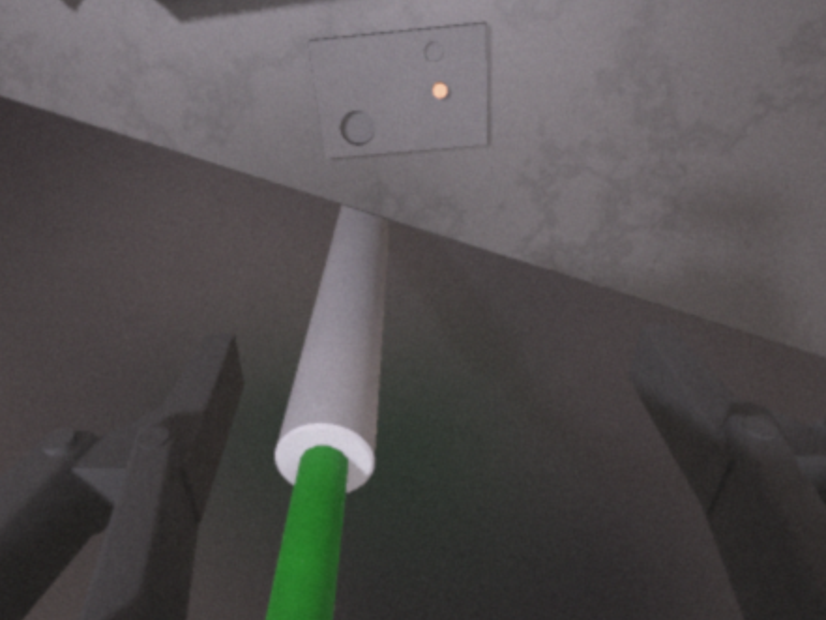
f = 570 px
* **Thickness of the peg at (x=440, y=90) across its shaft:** 8 mm
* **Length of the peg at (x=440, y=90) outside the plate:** 8 mm
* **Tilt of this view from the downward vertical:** 32 deg
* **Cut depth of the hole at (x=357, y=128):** 8 mm
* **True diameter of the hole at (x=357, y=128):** 23 mm
